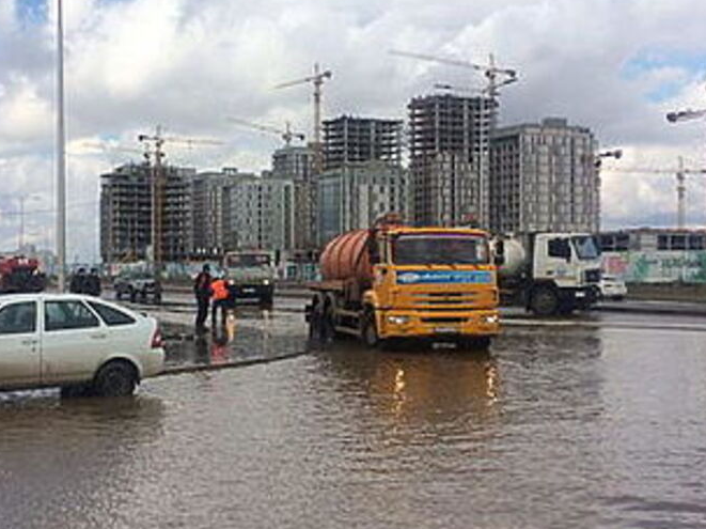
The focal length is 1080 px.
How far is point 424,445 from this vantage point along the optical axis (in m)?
10.6

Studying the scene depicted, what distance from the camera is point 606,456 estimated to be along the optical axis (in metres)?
9.88

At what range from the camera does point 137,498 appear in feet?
26.7

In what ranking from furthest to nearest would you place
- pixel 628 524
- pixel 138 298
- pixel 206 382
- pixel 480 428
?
pixel 138 298 > pixel 206 382 > pixel 480 428 > pixel 628 524

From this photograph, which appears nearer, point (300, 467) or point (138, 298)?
point (300, 467)

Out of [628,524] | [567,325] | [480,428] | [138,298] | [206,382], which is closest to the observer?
[628,524]

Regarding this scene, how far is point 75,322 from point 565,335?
591 inches

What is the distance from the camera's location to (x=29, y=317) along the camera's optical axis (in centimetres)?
1381

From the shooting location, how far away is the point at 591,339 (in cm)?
2463

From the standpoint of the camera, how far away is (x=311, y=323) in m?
27.2

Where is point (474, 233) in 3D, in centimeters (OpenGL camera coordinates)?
(241, 61, -2176)

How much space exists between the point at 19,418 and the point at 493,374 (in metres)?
7.83

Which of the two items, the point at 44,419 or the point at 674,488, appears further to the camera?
the point at 44,419

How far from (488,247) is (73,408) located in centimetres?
1068

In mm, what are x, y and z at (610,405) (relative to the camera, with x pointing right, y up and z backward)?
(3112, -1712, -13344)

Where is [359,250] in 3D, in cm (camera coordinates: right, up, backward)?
(13, 30, -2351)

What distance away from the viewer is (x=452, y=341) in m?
22.0

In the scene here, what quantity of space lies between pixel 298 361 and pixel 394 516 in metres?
12.3

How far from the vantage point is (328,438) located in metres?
11.0

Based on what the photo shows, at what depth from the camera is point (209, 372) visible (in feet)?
58.8

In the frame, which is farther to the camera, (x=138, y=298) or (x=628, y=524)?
(x=138, y=298)

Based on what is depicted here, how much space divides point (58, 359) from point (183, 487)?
582 centimetres

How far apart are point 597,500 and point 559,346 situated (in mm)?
14775
